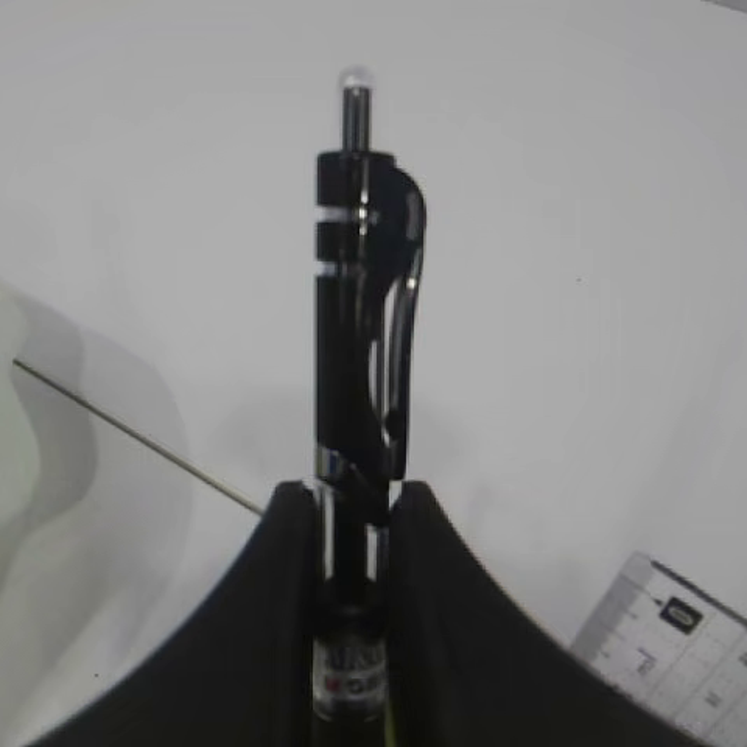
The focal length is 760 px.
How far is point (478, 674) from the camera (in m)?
0.070
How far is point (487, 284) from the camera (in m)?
0.389
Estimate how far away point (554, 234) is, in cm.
41.9
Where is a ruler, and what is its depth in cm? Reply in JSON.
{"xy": [665, 641], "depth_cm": 12.3}
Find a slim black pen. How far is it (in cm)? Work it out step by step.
Pixel: (371, 226)
Edge pixels: (316, 394), (408, 396)
Size in pixels = √((408 − 316)² + (396 − 394)²) = 92 px
True size ≈ 1.3 cm
Depth = focal length × true size ÷ size in pixels = 760 × 1.3 ÷ 92 = 10.7 cm
